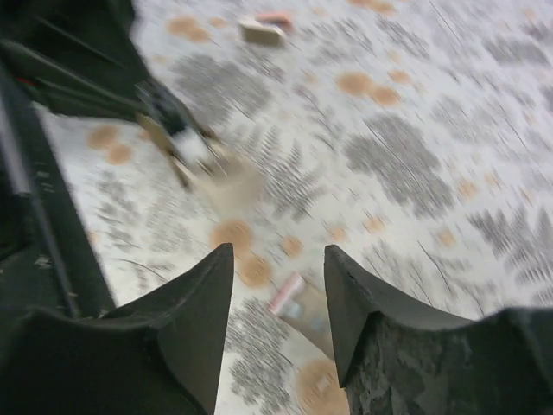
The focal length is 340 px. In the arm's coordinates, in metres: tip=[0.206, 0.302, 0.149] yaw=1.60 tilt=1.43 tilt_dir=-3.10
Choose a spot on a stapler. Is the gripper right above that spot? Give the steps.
Stapler: at (212, 169)
Going straight down, the gripper lands at: (298, 326)
Error right in the image ≈ -0.030 m
Error up in the image ≈ 0.040 m
Image right, in the arm's axes = (cos(yaw), sin(yaw)) = (cos(1.60), sin(1.60)) = (-0.029, 1.000)
Image up, in the arm's axes = (-sin(yaw), cos(yaw)) = (-1.000, -0.029)
Move = error right × image right + error up × image up = -0.030 × (-0.029, 1.000) + 0.040 × (-1.000, -0.029) = (-0.039, -0.031) m
New position = tip + move = (0.206, 0.302) + (-0.039, -0.031) = (0.167, 0.271) m
Length of the move = √((-0.039)² + (-0.031)²) = 0.050 m
Lined up (within 0.02 m)? 0.050 ≥ 0.02, so no
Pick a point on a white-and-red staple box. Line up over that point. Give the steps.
White-and-red staple box: at (302, 301)
Going straight down, the gripper lands at: (298, 326)
Error right in the image ≈ 0.005 m
Error up in the image ≈ 0.021 m
Image right, in the arm's axes = (cos(yaw), sin(yaw)) = (cos(1.60), sin(1.60)) = (-0.029, 1.000)
Image up, in the arm's axes = (-sin(yaw), cos(yaw)) = (-1.000, -0.029)
Move = error right × image right + error up × image up = 0.005 × (-0.029, 1.000) + 0.021 × (-1.000, -0.029) = (-0.021, 0.004) m
New position = tip + move = (0.206, 0.302) + (-0.021, 0.004) = (0.185, 0.306) m
Length of the move = √((-0.021)² + 0.004²) = 0.021 m
Already lined up (within 0.02 m)? 0.021 ≥ 0.02, so no
